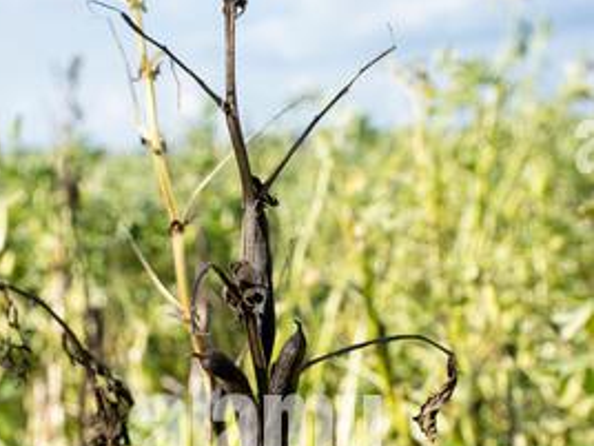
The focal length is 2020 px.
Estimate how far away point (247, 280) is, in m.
0.887
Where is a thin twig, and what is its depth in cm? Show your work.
Position in the image: (324, 114)
Edge pixels: (264, 187), (391, 45)
Span in pixels = √((391 - 264)² + (187 - 45)²) = 191 px
Physical span ≈ 8.4 cm
Depth = focal length × physical span / span in pixels = 2020 × 8.4 / 191 = 88.8 cm
